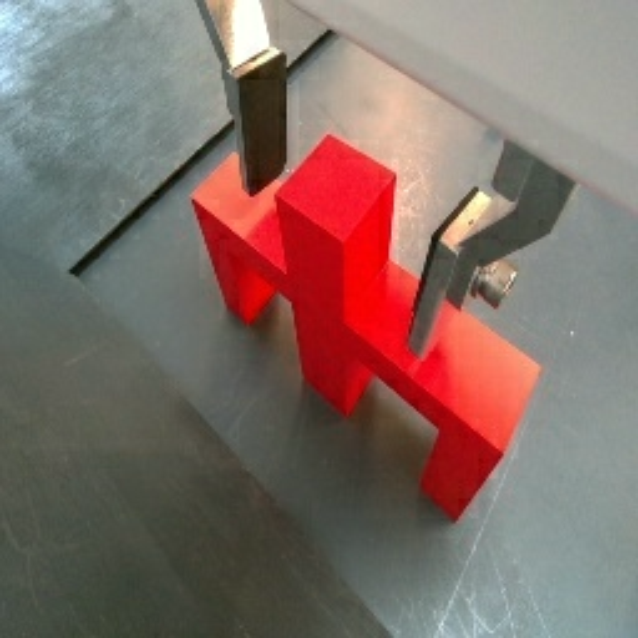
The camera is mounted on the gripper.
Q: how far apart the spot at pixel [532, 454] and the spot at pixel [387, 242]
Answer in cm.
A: 11.2 cm
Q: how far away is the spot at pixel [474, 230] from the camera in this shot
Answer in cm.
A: 9.8 cm
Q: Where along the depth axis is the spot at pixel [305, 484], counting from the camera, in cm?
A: 19.1 cm
